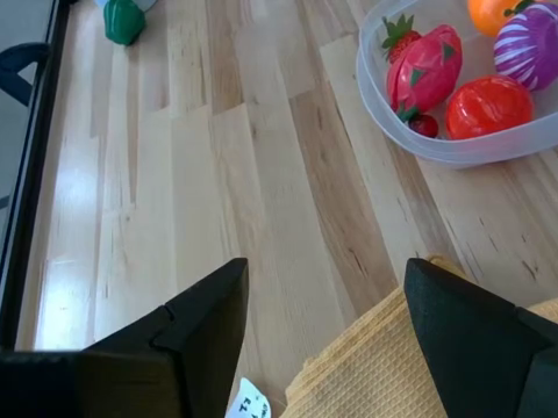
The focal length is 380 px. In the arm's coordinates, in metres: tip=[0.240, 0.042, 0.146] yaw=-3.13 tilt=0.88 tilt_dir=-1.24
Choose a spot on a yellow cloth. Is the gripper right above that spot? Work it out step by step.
Yellow cloth: at (365, 379)
Going straight down, the gripper lands at: (396, 339)
Error right in the picture ≈ -0.020 m
Error up in the picture ≈ -0.020 m
Picture right, in the arm's axes = (cos(yaw), sin(yaw)) = (cos(-3.13), sin(-3.13)) = (-1.000, -0.012)
Picture up, in the arm's axes = (-sin(yaw), cos(yaw)) = (0.012, -1.000)
Move = error right × picture right + error up × picture up = -0.020 × (-1.000, -0.012) + (-0.020) × (0.012, -1.000) = (0.020, 0.020) m
New position = tip + move = (0.240, 0.042) + (0.020, 0.020) = (0.260, 0.062) m
Length of the move = √(0.020² + 0.020²) = 0.028 m
Lined up (within 0.02 m)? 0.028 ≥ 0.02, so no
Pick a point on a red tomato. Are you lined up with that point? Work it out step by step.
Red tomato: at (489, 106)
Going straight down, the gripper lands at: (396, 339)
Error right in the picture ≈ 0.079 m
Error up in the picture ≈ 0.145 m
Picture right, in the arm's axes = (cos(yaw), sin(yaw)) = (cos(-3.13), sin(-3.13)) = (-1.000, -0.012)
Picture up, in the arm's axes = (-sin(yaw), cos(yaw)) = (0.012, -1.000)
Move = error right × picture right + error up × picture up = 0.079 × (-1.000, -0.012) + 0.145 × (0.012, -1.000) = (-0.077, -0.146) m
New position = tip + move = (0.240, 0.042) + (-0.077, -0.146) = (0.163, -0.104) m
Length of the move = √((-0.077)² + (-0.146)²) = 0.165 m
Lined up (within 0.02 m)? 0.165 ≥ 0.02, so no
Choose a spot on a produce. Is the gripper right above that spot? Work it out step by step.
Produce: at (536, 45)
Going straight down, the gripper lands at: (396, 339)
Error right in the picture ≈ 0.114 m
Error up in the picture ≈ 0.176 m
Picture right, in the arm's axes = (cos(yaw), sin(yaw)) = (cos(-3.13), sin(-3.13)) = (-1.000, -0.012)
Picture up, in the arm's axes = (-sin(yaw), cos(yaw)) = (0.012, -1.000)
Move = error right × picture right + error up × picture up = 0.114 × (-1.000, -0.012) + 0.176 × (0.012, -1.000) = (-0.112, -0.177) m
New position = tip + move = (0.240, 0.042) + (-0.112, -0.177) = (0.128, -0.135) m
Length of the move = √((-0.112)² + (-0.177)²) = 0.209 m
Lined up (within 0.02 m)? 0.209 ≥ 0.02, so no
